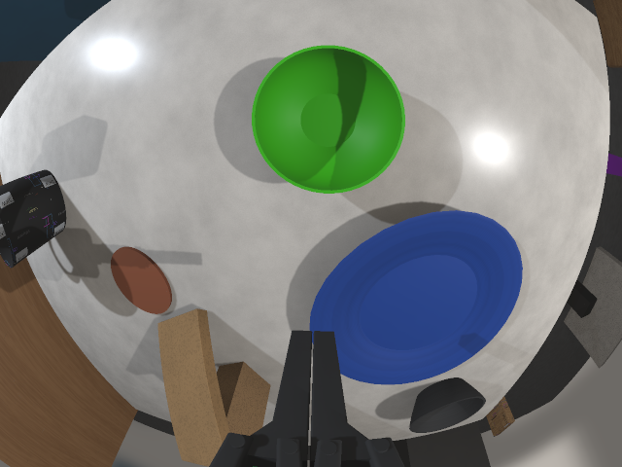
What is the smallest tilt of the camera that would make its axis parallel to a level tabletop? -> ~65°
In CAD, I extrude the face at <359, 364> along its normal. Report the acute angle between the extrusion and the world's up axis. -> ~25°
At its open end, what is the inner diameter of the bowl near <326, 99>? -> ~0.083 m
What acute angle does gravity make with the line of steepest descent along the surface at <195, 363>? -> ~39°
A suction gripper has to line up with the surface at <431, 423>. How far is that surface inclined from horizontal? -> ~70°
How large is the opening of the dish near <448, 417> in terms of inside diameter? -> ~0.115 m
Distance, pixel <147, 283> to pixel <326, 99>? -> ~0.251 m
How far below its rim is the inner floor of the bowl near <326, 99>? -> ~0.033 m
